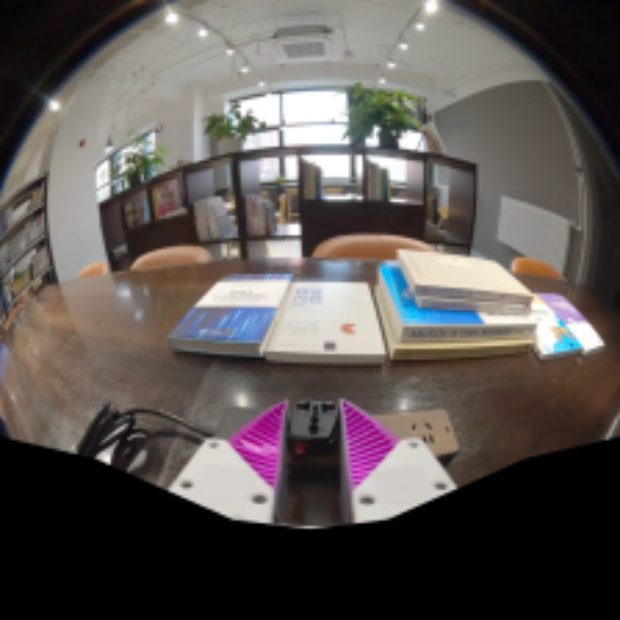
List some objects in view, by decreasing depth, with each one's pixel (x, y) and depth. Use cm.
- green potted plant: [231, 128]; 135.4 cm
- green potted plant: [142, 164]; 132.9 cm
- dark wooden bookshelf: [236, 172]; 131.0 cm
- brown leather chair: [170, 256]; 78.4 cm
- brown leather chair: [361, 247]; 71.2 cm
- blue book: [236, 314]; 36.9 cm
- white book: [316, 322]; 36.2 cm
- white book: [427, 272]; 33.5 cm
- blue book: [413, 322]; 28.9 cm
- beige book: [430, 350]; 28.9 cm

